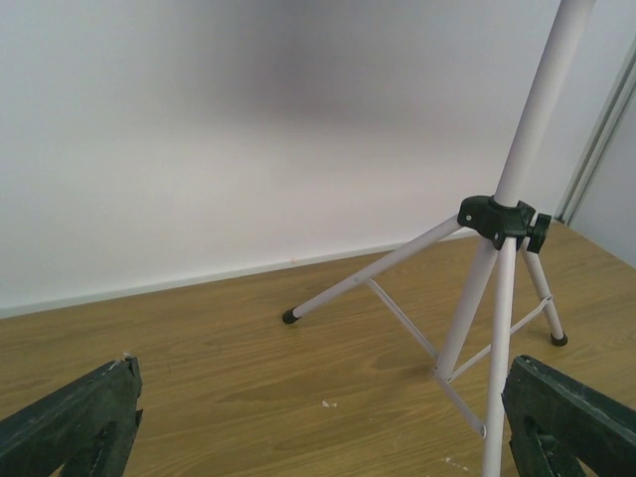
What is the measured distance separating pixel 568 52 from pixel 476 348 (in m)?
0.39

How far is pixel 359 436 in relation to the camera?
42.0 centimetres

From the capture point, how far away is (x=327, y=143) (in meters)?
0.59

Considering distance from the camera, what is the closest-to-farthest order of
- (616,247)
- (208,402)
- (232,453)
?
1. (232,453)
2. (208,402)
3. (616,247)

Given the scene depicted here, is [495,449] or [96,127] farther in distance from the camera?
[96,127]

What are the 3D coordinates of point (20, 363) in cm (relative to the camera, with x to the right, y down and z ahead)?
(-36.5, 14.8, 47.5)

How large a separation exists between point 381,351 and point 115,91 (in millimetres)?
464

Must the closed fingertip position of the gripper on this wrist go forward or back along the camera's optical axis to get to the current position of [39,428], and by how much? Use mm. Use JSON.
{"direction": "back", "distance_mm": 32}

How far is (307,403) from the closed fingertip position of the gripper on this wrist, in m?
0.39

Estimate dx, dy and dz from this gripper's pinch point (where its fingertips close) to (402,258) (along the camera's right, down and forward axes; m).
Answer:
(0.086, -0.018, 0.298)

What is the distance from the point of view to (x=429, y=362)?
1.666ft

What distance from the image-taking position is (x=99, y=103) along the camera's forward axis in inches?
18.22

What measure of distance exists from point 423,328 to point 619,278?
1.326 ft

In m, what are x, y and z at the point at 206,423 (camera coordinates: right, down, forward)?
(-0.120, 0.198, 0.423)

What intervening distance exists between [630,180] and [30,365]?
40.72 inches

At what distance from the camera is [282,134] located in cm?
55.8

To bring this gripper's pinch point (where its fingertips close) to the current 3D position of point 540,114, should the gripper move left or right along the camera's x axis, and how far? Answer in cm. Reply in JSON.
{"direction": "right", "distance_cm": 15.7}

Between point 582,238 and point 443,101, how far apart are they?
1.450 ft

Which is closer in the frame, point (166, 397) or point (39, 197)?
point (166, 397)

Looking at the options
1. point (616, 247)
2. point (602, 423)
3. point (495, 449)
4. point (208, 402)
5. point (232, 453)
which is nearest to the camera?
point (602, 423)

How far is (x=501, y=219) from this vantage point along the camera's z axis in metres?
0.31

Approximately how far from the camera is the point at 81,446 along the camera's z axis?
77 mm

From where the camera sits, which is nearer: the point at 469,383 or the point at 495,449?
the point at 495,449

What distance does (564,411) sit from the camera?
7.1 centimetres

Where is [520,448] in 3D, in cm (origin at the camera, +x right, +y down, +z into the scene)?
(4.6, 4.6, 8.7)

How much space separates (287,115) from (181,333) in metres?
0.33

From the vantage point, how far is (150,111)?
1.593ft
